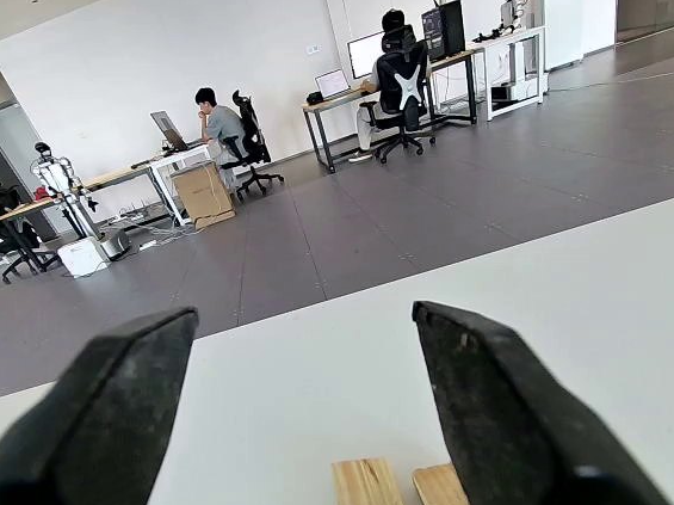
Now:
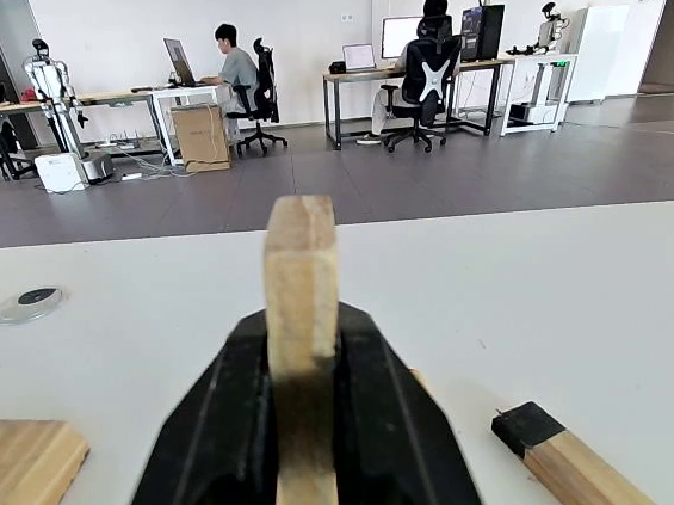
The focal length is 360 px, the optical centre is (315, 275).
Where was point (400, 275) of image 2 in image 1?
hidden
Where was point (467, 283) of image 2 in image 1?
hidden
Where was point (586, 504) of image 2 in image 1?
out of view
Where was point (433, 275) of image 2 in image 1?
hidden
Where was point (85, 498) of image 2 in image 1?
out of view
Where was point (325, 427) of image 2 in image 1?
out of view
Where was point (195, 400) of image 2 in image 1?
on the gripper
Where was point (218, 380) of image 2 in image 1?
on the gripper
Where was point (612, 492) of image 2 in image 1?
out of view
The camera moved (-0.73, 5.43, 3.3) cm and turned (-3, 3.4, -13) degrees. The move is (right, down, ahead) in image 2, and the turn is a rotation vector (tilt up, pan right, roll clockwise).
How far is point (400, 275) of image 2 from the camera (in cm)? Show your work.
Match in image 1: hidden, so can't triangulate
Estimated depth: about 31.8 cm
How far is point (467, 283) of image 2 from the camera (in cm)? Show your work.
Match in image 1: hidden, so can't triangulate
Estimated depth: about 30.0 cm
